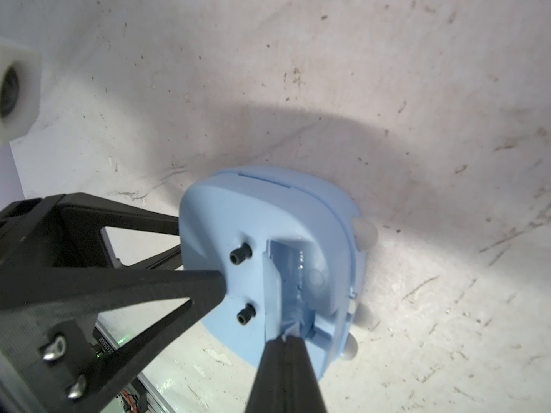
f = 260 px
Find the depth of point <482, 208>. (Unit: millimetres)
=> 91 mm
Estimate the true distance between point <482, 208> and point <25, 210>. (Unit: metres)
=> 0.211 m
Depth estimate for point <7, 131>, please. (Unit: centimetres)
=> 9.6 cm
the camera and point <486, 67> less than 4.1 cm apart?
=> No
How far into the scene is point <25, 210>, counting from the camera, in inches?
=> 5.5 in
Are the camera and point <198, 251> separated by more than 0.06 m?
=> Yes
